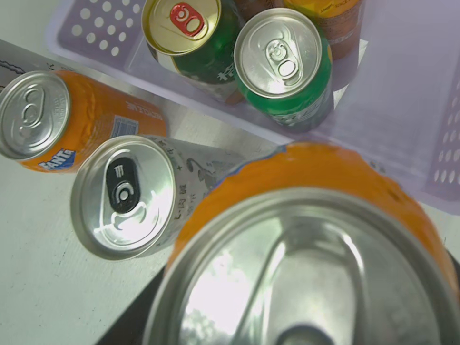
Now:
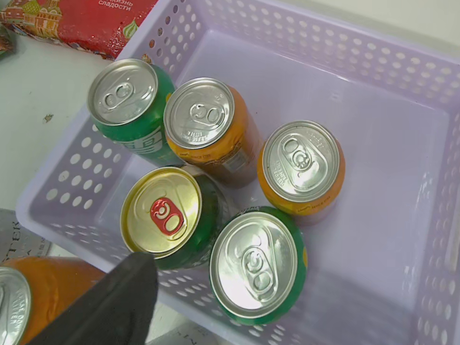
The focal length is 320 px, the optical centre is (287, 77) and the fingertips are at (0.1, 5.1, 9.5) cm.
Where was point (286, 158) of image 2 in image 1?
out of view
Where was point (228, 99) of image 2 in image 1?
out of view
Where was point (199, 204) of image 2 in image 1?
[218, 8]
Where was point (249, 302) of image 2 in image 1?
[275, 87]
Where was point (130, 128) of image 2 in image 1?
out of view
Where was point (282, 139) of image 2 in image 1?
out of view
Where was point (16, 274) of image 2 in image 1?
[54, 78]
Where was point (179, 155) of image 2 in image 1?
out of view
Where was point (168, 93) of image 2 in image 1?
out of view
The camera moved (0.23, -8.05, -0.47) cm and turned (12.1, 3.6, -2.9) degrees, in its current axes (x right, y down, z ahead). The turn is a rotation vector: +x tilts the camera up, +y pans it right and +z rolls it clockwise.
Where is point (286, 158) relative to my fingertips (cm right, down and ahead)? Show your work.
In image 1: out of view, so can't triangulate
Depth by eye ≈ 22.6 cm
Right of the camera ≈ -0.1 cm
Down from the camera ≈ 5.3 cm
From the fingertips = (right, down, depth) - fingertips = (-0.1, 5.3, 22.6) - (0.1, 5.1, 9.5) = (-0.2, 0.2, 13.1) cm
Between the fingers? no
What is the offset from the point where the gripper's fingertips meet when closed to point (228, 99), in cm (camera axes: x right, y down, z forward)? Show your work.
In image 1: out of view, so can't triangulate
Depth by eye ≈ 24.8 cm
Right of the camera = (x - centre x) × depth / focal length = (228 - 287) × 24.8 / 320 = -4.6 cm
Down from the camera = (y - centre y) × depth / focal length = (99 - 77) × 24.8 / 320 = 1.7 cm
From the fingertips = (right, down, depth) - fingertips = (-4.6, 1.7, 24.8) - (0.1, 5.1, 9.5) = (-4.7, -3.4, 15.3) cm
Between the fingers? no
